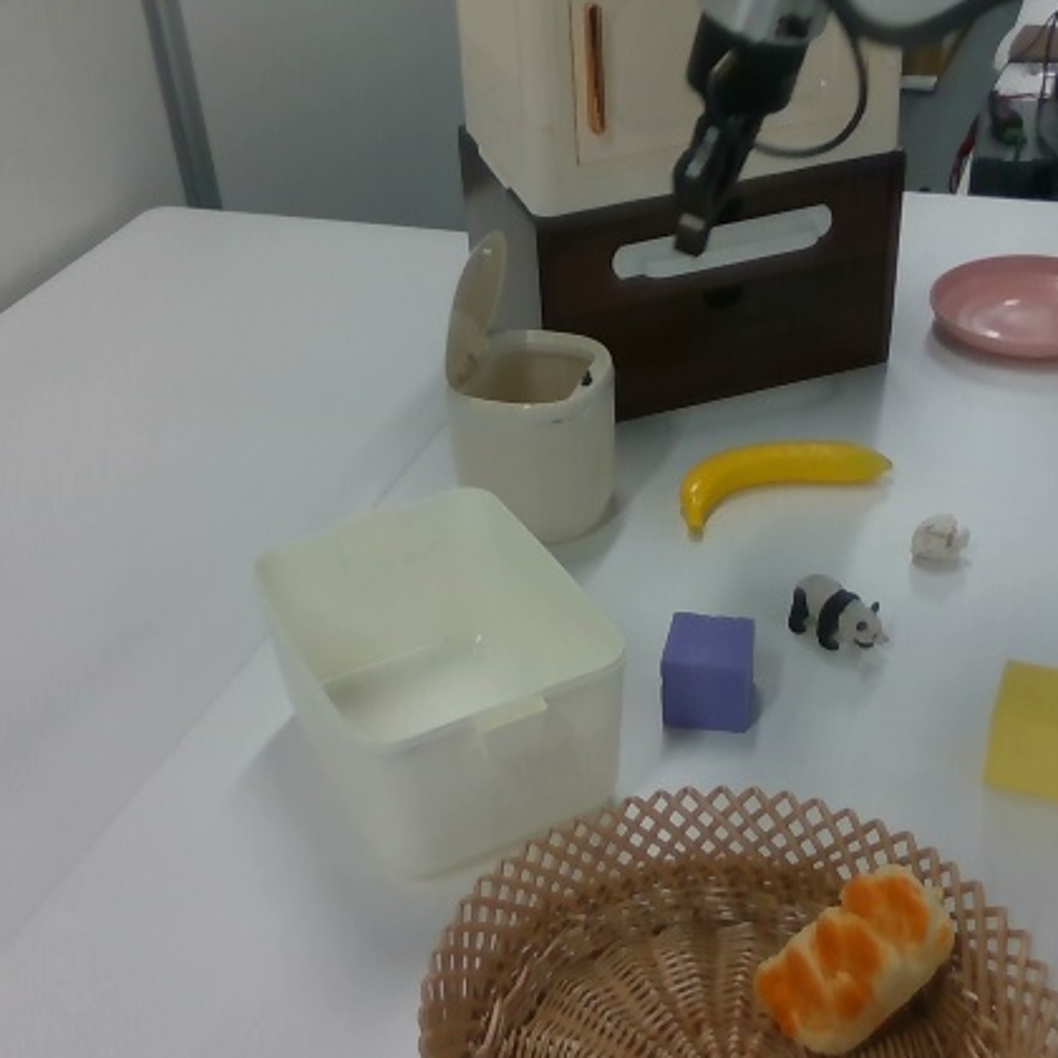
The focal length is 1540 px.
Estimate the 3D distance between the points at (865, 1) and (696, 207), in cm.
24.6
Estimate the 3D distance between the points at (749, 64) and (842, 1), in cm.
13.6
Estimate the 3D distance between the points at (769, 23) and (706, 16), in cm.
6.3
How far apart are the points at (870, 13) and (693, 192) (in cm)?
21.9
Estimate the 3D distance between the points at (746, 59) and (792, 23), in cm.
3.8
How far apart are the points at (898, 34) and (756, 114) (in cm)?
16.8
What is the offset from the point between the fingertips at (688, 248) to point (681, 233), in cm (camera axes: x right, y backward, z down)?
-0.7, 2.1, -0.6
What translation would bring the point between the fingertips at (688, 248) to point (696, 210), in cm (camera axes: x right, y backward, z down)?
0.0, 5.7, -1.4
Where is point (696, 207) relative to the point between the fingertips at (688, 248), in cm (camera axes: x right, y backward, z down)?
0.0, 5.8, -1.6
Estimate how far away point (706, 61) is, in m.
1.013
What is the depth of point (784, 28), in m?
0.976
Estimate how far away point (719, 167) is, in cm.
106.3
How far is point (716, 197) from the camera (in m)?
1.089
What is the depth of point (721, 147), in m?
1.038
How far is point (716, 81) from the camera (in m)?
1.015
